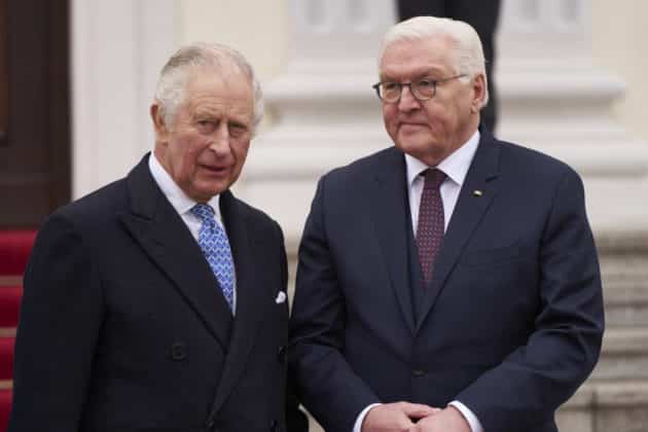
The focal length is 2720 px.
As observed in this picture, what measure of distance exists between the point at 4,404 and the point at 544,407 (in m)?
3.75

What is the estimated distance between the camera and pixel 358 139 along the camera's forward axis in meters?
9.84

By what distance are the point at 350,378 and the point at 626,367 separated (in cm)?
338

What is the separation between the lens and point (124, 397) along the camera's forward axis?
15.2 feet

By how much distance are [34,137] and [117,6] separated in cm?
72

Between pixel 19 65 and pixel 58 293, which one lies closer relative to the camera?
pixel 58 293

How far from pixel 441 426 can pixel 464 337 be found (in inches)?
9.4

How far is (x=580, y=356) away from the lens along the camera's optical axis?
5.01 metres

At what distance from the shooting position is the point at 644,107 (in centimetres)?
1046

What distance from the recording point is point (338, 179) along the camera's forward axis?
17.8 feet

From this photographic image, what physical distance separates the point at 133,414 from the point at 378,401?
0.62 metres

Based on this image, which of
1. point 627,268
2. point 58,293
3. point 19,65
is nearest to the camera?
point 58,293

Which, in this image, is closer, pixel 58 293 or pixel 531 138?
pixel 58 293

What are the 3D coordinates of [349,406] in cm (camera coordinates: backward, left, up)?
(-505, -5, -35)

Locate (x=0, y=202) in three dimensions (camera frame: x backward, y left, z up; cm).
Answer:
(-1064, 127, 5)

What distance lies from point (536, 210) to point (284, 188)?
4.62 meters

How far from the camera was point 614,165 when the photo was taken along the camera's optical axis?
983 cm

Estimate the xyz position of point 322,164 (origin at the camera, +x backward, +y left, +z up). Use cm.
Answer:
(-965, 1, 18)

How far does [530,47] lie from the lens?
1017 cm

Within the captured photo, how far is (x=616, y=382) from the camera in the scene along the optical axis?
8318 millimetres

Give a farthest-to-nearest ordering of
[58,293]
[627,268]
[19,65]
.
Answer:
[19,65]
[627,268]
[58,293]

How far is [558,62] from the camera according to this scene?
33.2 feet
